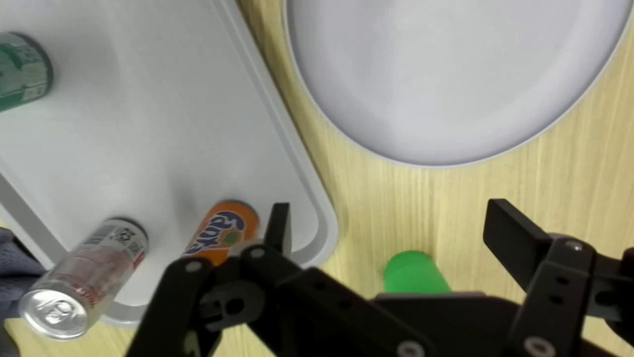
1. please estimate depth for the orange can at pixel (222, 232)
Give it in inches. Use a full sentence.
The z-distance from the camera to the orange can at pixel (222, 232) is 12.0 inches.
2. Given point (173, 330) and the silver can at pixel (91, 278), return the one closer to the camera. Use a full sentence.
Comparing point (173, 330) and the silver can at pixel (91, 278), the smaller distance from the camera belongs to point (173, 330).
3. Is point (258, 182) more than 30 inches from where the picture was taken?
No
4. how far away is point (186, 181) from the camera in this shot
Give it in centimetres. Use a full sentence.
The range from the camera to point (186, 181) is 35.3 centimetres.
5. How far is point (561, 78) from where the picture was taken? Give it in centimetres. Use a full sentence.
The camera is separated from point (561, 78) by 30.4 centimetres.
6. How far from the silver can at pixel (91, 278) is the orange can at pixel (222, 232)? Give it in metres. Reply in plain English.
Straight-line distance, the orange can at pixel (222, 232) to the silver can at pixel (91, 278): 0.112 metres.
